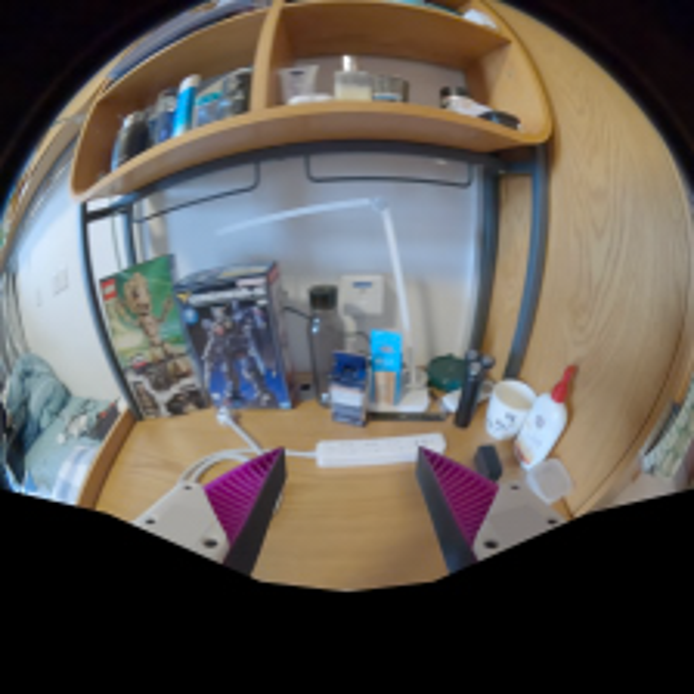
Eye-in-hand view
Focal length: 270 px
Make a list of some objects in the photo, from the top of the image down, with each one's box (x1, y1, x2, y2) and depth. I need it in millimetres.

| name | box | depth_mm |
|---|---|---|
| white desk lamp | [217, 198, 431, 412] | 550 |
| blue robot model box | [177, 263, 297, 409] | 447 |
| clear plastic container | [307, 285, 344, 406] | 489 |
| blue small box | [372, 332, 403, 406] | 478 |
| blue small box | [328, 350, 369, 424] | 496 |
| white glue bottle | [514, 366, 576, 468] | 329 |
| white mug | [486, 378, 536, 440] | 413 |
| white power strip | [316, 434, 446, 468] | 433 |
| clear plastic container | [527, 459, 573, 505] | 309 |

